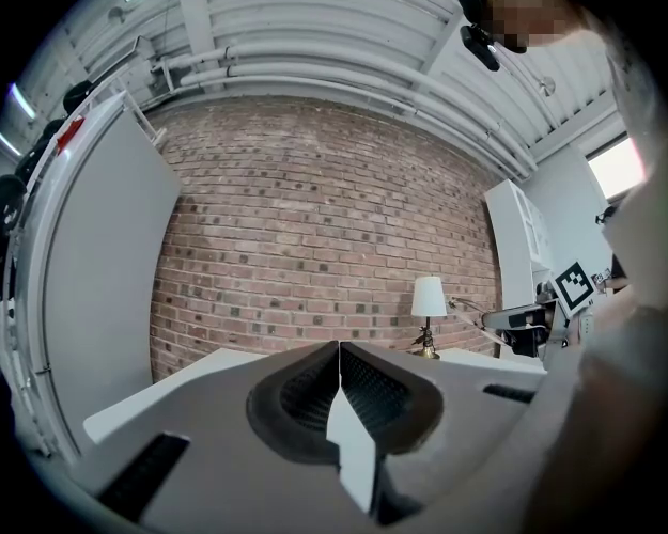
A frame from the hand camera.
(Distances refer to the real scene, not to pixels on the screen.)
How long would a straight line from point (412,328) to point (438,176) be? roughly 109.1 cm
What's farther from the viewpoint: point (449,366) or point (231,331)? point (231,331)
i need the depth for point (438,176) roughly 98.7 cm
what is distance of point (412,328) to the camera roughly 74.2 cm
Is point (272,275) less than 140 cm from the camera? yes
camera to point (413,232) distance pls roughly 84.0 cm
What's the camera's distance to point (274,330)? roughly 62.9 cm
